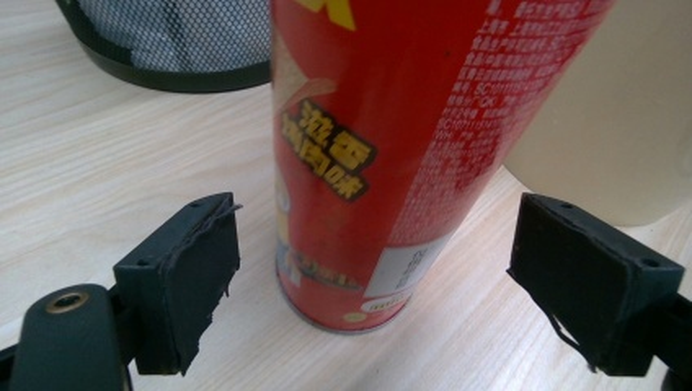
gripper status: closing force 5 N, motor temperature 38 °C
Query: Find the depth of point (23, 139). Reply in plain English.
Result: 202 mm.
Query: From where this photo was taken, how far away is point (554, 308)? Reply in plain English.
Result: About 79 mm from the camera.
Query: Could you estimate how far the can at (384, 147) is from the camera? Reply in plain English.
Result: About 72 mm.
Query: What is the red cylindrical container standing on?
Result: a light wooden surface
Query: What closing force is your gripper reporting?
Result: 5 N
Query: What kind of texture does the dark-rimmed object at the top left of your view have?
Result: mesh
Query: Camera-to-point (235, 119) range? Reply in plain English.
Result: I'd say 235 mm.
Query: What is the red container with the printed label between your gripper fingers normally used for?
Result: holding snack food
